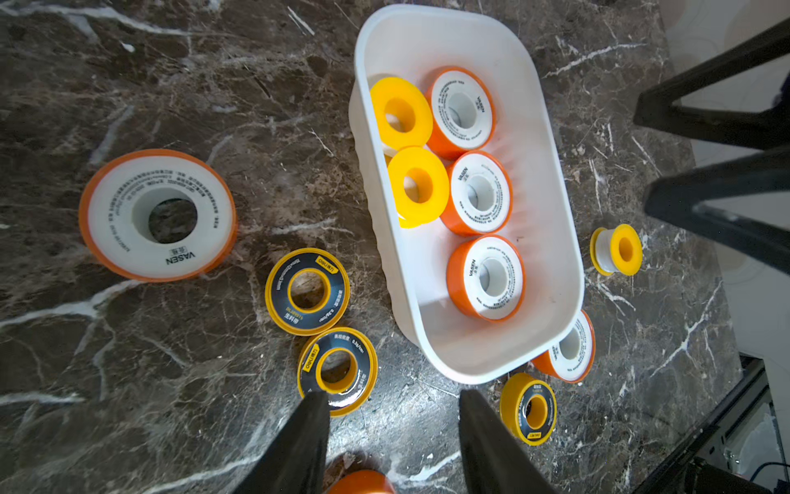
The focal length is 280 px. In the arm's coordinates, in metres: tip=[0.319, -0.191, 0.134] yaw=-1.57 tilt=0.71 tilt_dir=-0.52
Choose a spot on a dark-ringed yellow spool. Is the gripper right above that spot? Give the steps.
Dark-ringed yellow spool: pixel (338, 369)
Going straight down, the gripper lands at: (330, 344)
Gap right in the picture: about 0.010 m
Gap up in the picture: about -0.021 m
Picture right, in the arm's axes = (cos(yaw), sin(yaw)) = (cos(-1.57), sin(-1.57)) = (0.001, -1.000)
Picture up, in the arm's axes = (-sin(yaw), cos(yaw)) = (1.000, 0.001)
Move = gap right * picture right + gap up * picture up = 0.010 * (0.001, -1.000) + (-0.021) * (1.000, 0.001) = (-0.021, -0.010) m
New position = tip + move = (0.319, -0.191) + (-0.021, -0.010) = (0.298, -0.201) m
Length of the move = sqrt((-0.021)^2 + (-0.010)^2) = 0.023 m
Lined up (within 0.02 m)? 0.023 >= 0.02, so no
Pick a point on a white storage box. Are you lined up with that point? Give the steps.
White storage box: pixel (552, 180)
Going straight down, the gripper lands at: (330, 344)
Gap right in the picture: about 0.168 m
Gap up in the picture: about 0.119 m
Picture right, in the arm's axes = (cos(yaw), sin(yaw)) = (cos(-1.57), sin(-1.57)) = (0.001, -1.000)
Picture up, in the arm's axes = (-sin(yaw), cos(yaw)) = (1.000, 0.001)
Move = gap right * picture right + gap up * picture up = 0.168 * (0.001, -1.000) + 0.119 * (1.000, 0.001) = (0.119, -0.168) m
New position = tip + move = (0.319, -0.191) + (0.119, -0.168) = (0.438, -0.359) m
Length of the move = sqrt(0.119^2 + (-0.168)^2) = 0.206 m
Lined up (within 0.02 m)? 0.206 >= 0.02, so no
